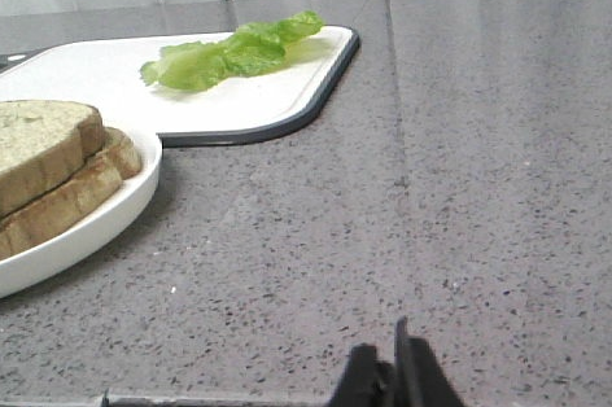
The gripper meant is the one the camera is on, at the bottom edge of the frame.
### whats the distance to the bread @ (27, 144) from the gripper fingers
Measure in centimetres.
26.8

